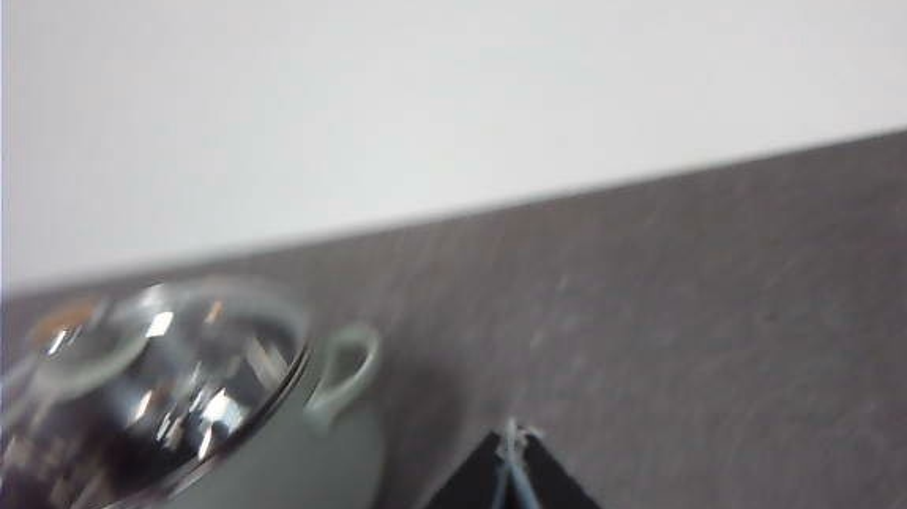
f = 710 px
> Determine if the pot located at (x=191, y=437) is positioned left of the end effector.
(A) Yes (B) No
A
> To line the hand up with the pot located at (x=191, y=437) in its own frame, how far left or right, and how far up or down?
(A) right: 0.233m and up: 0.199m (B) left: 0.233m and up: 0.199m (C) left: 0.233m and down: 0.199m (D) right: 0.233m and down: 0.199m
C
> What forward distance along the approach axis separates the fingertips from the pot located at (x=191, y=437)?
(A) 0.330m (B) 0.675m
A
